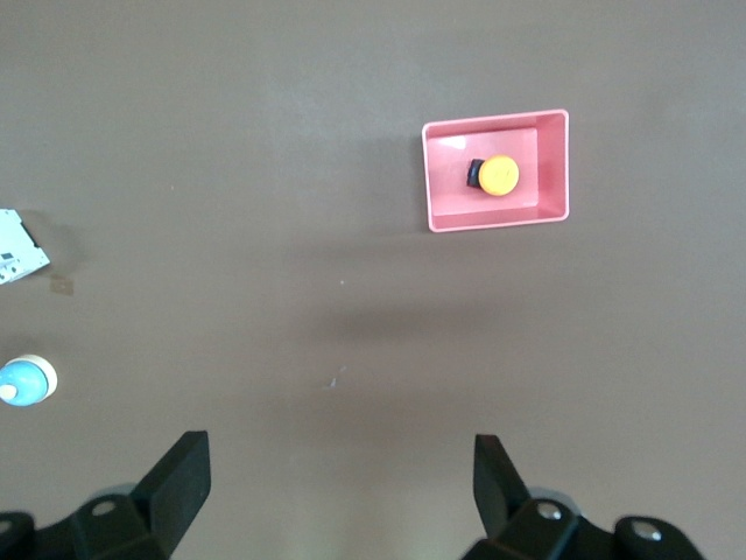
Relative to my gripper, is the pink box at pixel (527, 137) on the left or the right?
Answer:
right
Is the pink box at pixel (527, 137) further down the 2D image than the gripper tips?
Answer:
no
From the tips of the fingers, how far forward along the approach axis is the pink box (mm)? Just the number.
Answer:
367
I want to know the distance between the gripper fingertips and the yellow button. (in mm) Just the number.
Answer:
347
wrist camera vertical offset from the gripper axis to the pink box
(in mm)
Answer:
up 182
